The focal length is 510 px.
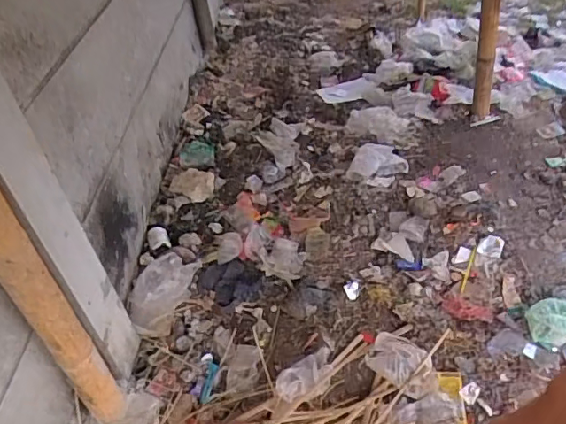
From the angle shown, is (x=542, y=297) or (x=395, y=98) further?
(x=395, y=98)

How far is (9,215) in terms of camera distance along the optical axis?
1.06 metres

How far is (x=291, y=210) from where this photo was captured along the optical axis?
2.08m

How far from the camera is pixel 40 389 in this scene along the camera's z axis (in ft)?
4.40

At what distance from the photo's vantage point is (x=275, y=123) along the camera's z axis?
2.50m

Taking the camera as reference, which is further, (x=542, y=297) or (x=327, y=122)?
(x=327, y=122)

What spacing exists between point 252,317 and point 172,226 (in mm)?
535

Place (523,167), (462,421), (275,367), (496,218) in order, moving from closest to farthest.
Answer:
(462,421), (275,367), (496,218), (523,167)

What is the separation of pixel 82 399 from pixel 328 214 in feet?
3.44

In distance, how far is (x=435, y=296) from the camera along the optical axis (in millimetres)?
1696

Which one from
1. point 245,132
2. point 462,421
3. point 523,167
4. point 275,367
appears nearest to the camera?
point 462,421

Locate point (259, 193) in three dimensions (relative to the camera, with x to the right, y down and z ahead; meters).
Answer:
(-0.095, -0.078, 2.151)

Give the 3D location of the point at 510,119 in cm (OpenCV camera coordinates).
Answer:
(109.3, -44.7, 239.6)

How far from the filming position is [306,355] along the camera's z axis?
1.60m

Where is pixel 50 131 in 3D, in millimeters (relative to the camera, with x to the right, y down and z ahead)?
(-620, -216, 1404)

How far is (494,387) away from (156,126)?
1.66 meters

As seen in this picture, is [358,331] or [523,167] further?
[523,167]

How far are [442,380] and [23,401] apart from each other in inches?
43.37

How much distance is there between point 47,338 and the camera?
127.4cm

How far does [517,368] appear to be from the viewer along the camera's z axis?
146.4cm

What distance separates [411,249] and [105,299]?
1.04 m

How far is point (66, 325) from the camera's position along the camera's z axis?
128.2 cm

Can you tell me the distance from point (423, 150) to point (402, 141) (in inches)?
4.43
